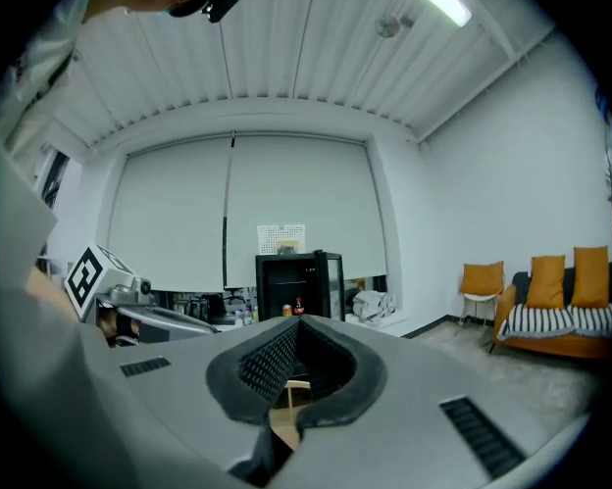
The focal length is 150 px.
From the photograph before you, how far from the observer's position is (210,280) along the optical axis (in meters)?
1.25

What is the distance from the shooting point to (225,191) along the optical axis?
1.39 metres

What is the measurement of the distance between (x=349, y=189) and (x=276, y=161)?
36.36 inches

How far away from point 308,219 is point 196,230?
45.75 inches

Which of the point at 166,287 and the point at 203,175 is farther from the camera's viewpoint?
the point at 203,175

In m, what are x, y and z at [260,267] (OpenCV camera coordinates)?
(-0.257, 0.128, 0.806)

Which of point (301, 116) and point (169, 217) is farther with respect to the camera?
point (301, 116)

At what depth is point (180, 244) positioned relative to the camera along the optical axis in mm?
1233

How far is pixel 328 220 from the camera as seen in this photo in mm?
1552

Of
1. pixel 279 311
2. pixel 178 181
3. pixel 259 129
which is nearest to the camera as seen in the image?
pixel 279 311

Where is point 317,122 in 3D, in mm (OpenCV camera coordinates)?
(149, -1507, 1500)

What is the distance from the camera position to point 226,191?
139.5 cm

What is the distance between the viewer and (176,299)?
1.23 m

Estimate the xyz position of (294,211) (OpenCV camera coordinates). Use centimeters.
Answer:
(-11.6, -34.5, 149.6)

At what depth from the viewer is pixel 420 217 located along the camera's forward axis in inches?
62.25

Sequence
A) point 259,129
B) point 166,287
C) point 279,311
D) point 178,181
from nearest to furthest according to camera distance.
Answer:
1. point 279,311
2. point 166,287
3. point 178,181
4. point 259,129

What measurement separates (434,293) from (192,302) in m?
2.70

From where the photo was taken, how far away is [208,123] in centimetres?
127.2

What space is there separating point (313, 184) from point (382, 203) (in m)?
0.87

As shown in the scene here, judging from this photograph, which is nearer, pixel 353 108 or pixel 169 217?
pixel 169 217

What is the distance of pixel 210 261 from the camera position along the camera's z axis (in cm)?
127.8

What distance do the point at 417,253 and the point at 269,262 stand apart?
164.4 centimetres

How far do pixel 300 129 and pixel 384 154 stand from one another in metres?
1.14
